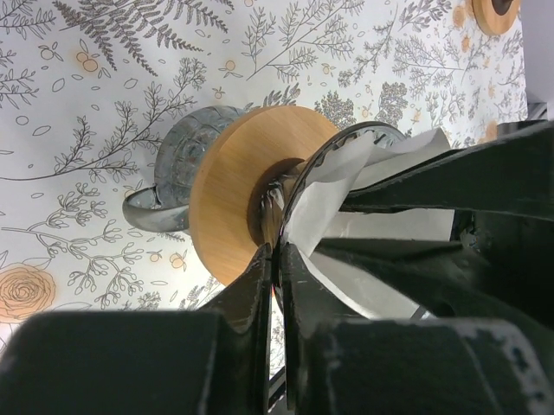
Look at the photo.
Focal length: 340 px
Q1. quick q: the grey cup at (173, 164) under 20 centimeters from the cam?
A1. No.

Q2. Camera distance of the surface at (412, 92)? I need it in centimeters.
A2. 42.6 centimeters.

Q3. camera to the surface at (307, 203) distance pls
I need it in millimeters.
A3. 134 millimeters.

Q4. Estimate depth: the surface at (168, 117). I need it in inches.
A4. 10.4 inches.

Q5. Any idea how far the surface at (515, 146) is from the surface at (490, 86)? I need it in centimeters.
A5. 55.3 centimeters.

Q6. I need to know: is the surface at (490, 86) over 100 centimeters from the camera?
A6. No.

